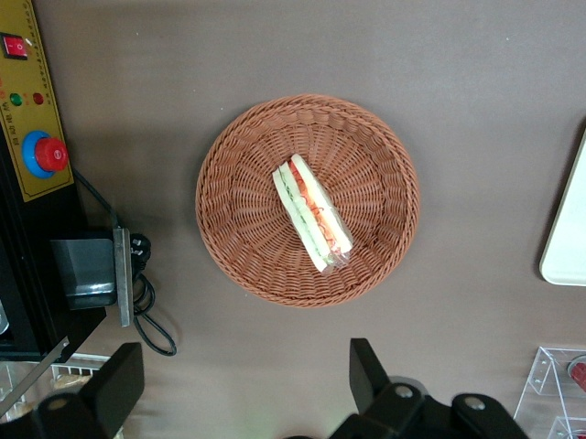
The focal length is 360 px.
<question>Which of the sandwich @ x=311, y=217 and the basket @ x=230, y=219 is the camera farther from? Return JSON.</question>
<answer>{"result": "basket"}</answer>
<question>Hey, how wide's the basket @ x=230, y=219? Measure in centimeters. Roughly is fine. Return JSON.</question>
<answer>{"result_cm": 29}</answer>
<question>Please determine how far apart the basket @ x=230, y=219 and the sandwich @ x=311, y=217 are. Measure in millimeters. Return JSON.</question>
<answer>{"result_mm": 143}</answer>
